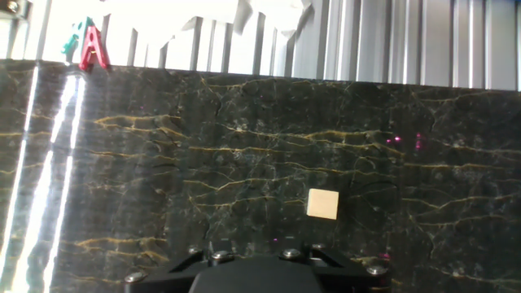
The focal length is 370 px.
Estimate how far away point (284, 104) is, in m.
0.45
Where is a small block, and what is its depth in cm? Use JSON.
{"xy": [322, 198], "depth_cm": 40.6}
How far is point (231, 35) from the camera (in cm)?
47.0
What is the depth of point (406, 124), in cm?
44.4
